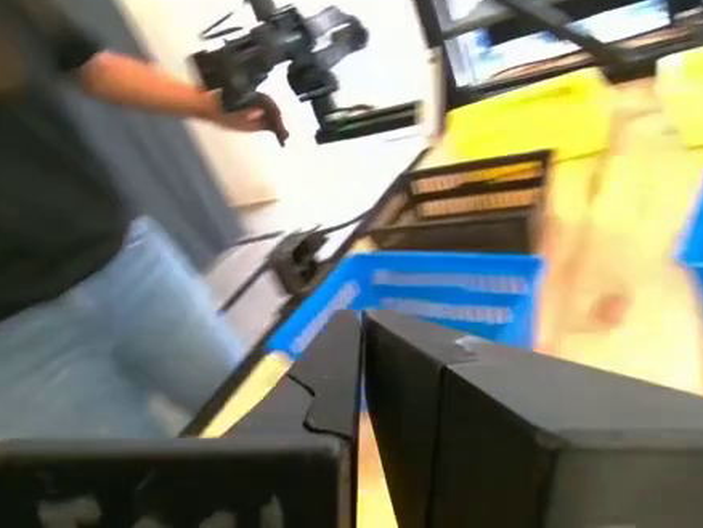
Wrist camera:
Prompt: Say whether the arm needs to shift left or right to align with the blue basket at pixel x=464, y=289.
Response: right

Prompt: Say whether the arm needs to shift left or right to align with the black basket at pixel x=467, y=206.
Response: right

Prompt: How far past the fingertips, in the pointing direction, is the blue basket at pixel x=464, y=289 in cm? Number only.
Response: 22.5

Prompt: What is the remaining forward travel for the fingers to reach the black basket at pixel x=467, y=206 in cm? Number only.
Response: 38.7

